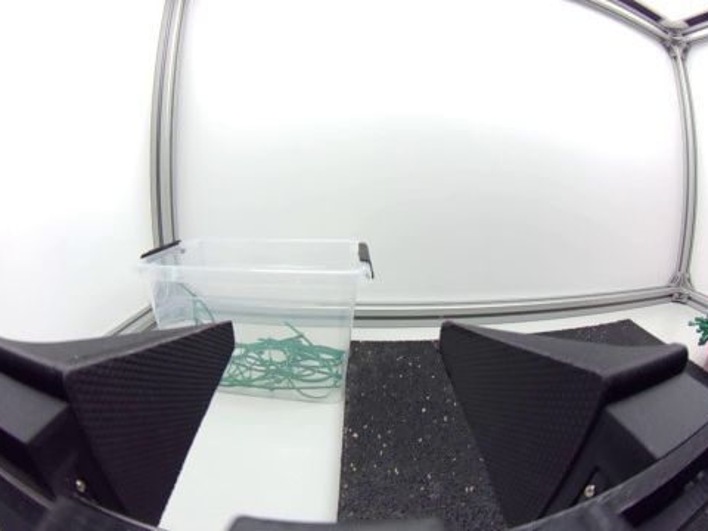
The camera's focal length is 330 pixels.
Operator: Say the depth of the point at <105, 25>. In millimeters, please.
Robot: 319 millimeters
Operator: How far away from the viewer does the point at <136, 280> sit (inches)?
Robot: 20.7 inches
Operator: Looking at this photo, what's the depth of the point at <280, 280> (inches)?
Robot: 13.0 inches
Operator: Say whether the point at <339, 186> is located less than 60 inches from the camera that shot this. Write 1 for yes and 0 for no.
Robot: 1
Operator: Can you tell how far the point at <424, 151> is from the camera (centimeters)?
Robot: 59.2 centimeters
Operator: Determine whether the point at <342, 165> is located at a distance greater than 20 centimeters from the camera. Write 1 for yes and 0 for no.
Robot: 1
